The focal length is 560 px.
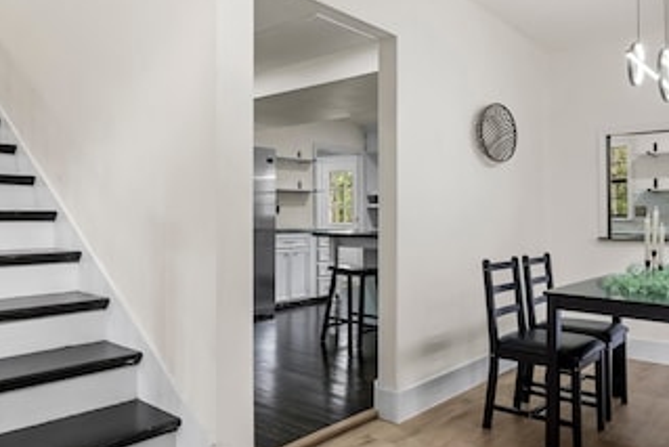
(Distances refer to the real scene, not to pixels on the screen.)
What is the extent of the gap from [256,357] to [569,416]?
2.37 metres

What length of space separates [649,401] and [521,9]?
2720mm

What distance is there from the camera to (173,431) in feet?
7.01

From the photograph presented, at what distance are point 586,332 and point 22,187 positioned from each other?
305 cm

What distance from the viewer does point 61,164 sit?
114 inches

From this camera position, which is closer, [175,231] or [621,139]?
[175,231]

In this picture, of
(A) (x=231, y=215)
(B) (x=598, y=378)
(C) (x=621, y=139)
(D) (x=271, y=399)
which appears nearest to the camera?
(A) (x=231, y=215)

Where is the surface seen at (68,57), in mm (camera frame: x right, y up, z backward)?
(-1256, 804, -2853)

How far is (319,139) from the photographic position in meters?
7.94

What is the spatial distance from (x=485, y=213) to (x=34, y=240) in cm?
266

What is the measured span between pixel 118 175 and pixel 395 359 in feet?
5.65

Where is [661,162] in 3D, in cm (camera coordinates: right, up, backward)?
(258, 48, -412)

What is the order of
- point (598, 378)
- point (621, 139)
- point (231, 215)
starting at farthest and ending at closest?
point (621, 139) > point (598, 378) > point (231, 215)

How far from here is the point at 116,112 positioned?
2.51 m

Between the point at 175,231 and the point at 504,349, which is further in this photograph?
the point at 504,349

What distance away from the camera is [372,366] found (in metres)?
4.15

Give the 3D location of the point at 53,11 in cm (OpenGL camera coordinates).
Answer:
(-138, 107, -297)

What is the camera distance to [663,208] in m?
4.14

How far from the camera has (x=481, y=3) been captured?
375cm

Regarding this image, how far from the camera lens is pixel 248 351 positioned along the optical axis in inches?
83.8

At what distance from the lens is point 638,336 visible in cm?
415

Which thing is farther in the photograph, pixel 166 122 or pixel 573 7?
pixel 573 7

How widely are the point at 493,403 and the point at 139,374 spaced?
1.85m
